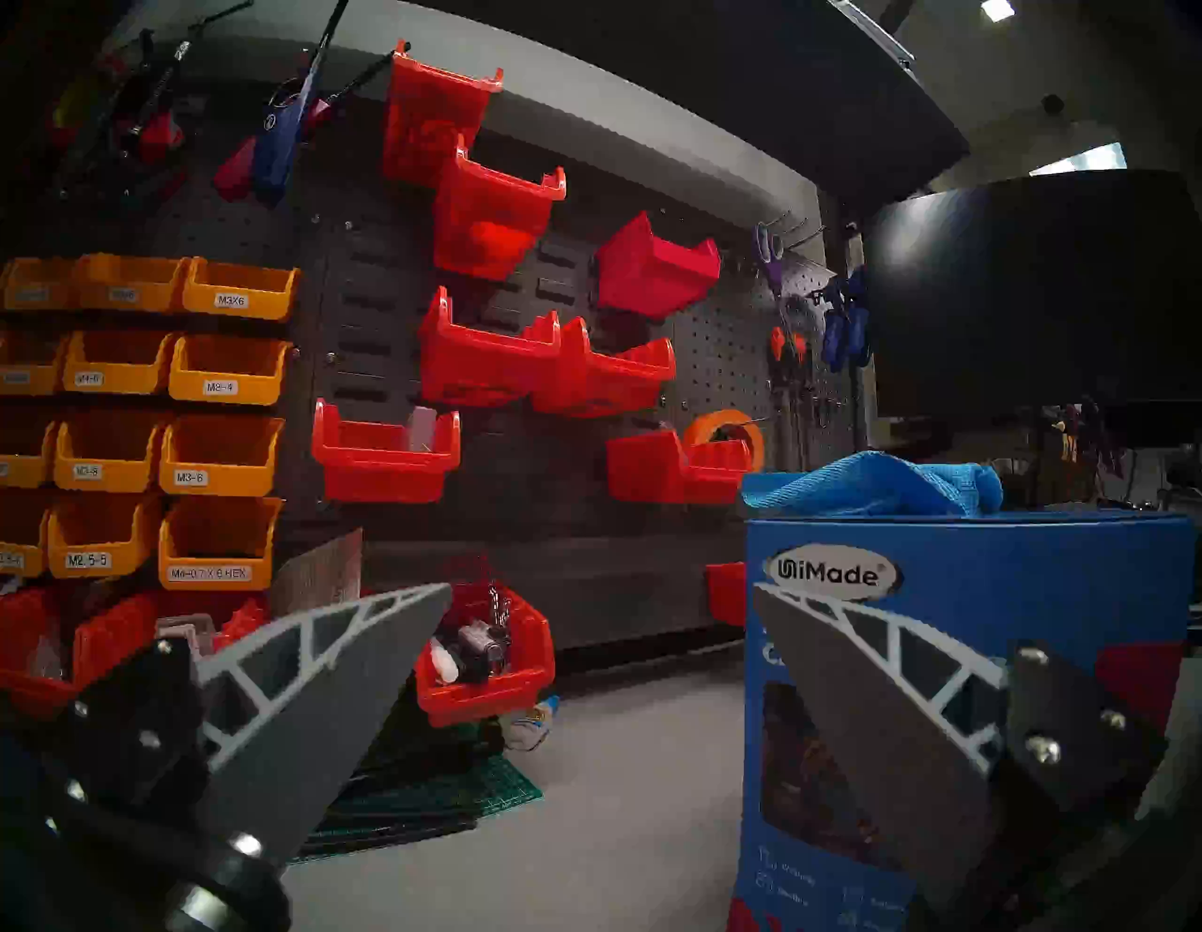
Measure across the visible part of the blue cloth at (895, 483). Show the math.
Physical size ≈ 15.1 cm
Opposite edges: (743, 483), (1000, 484)
Apparent size = √((1000 - 743)² + (484 - 483)²) = 257 px
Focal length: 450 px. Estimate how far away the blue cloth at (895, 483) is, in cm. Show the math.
Depth = focal length · physical size / apparent size = 450 · 15.1 / 257 = 26.4 cm
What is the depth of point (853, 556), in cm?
18.1
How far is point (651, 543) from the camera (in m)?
0.620
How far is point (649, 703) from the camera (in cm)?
54.5
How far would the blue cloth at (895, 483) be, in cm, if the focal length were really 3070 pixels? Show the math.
Depth = focal length · physical size / apparent size = 3070 · 15.1 / 257 = 180.4 cm
